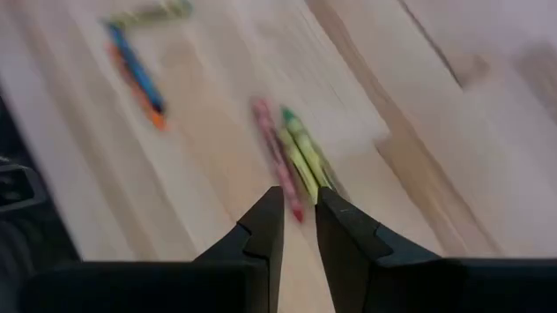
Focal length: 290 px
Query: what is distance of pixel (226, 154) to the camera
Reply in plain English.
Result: Approximately 22.1 cm.
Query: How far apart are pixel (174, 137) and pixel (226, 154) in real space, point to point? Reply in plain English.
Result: Looks like 5.0 cm.
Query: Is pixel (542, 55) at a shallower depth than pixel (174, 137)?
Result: Yes
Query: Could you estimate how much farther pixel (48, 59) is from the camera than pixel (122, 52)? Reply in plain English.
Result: 4.3 cm more distance.
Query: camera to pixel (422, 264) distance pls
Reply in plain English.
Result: Somewhere near 4.6 cm.
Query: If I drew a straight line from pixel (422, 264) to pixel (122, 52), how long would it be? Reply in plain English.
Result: About 27.5 cm, straight-line.
